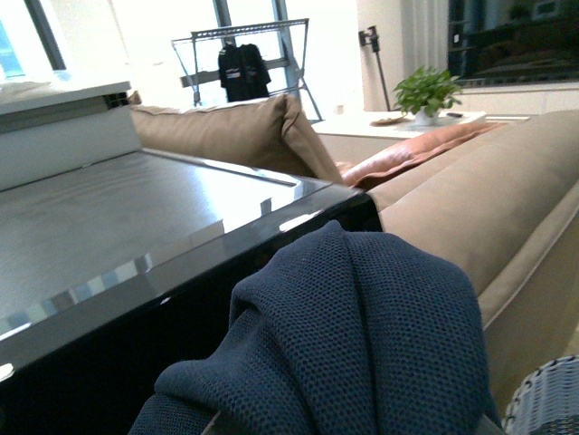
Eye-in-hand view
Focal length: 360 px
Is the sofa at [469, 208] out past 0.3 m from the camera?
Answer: yes
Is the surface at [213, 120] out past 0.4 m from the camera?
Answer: yes
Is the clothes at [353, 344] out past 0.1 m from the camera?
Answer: no
